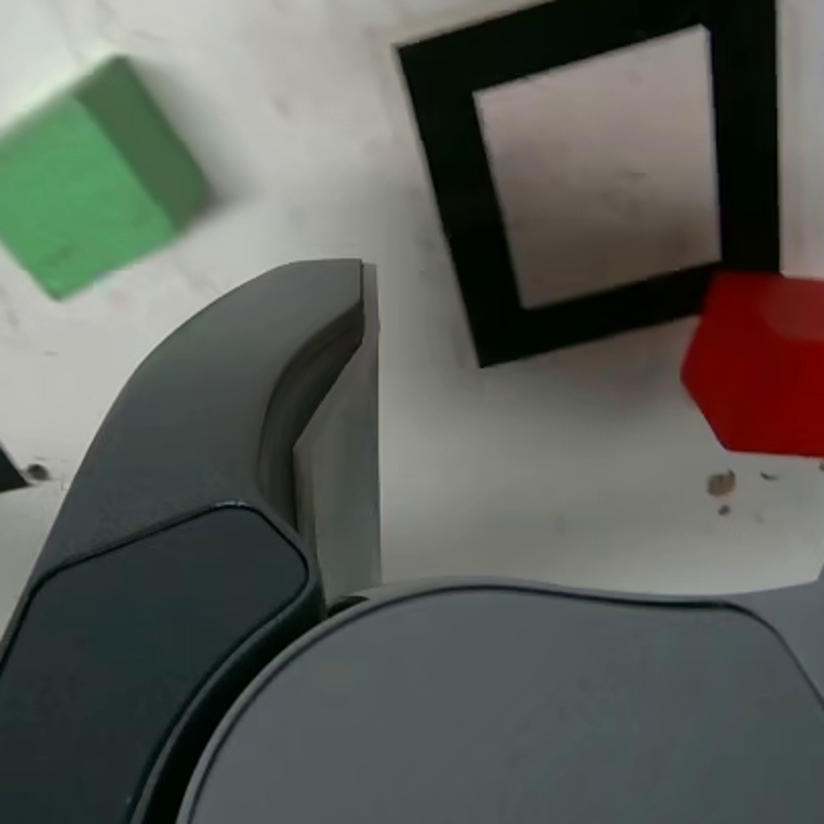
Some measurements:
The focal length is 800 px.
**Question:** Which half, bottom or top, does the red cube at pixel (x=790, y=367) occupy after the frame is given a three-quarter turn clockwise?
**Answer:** Top

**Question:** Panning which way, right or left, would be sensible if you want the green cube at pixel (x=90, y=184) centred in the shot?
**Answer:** Left

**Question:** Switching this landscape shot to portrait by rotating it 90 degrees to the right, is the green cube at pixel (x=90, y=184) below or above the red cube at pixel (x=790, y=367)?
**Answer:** Above

